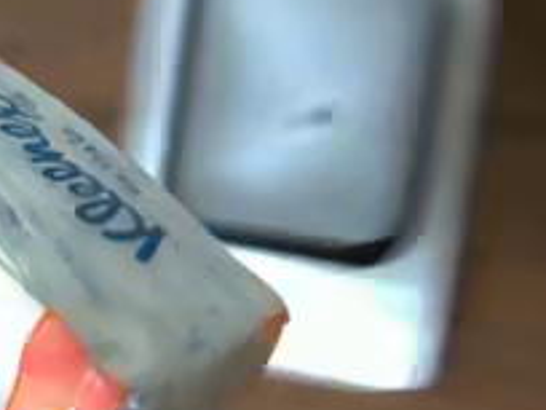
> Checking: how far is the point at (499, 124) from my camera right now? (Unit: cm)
32.0 cm.
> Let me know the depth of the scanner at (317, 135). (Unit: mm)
238 mm.
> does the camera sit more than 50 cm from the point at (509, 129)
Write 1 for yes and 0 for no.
0
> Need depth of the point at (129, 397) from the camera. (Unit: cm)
7.1 cm.
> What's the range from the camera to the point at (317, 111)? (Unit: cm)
23.8 cm.
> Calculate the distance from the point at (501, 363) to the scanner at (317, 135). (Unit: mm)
105 mm.
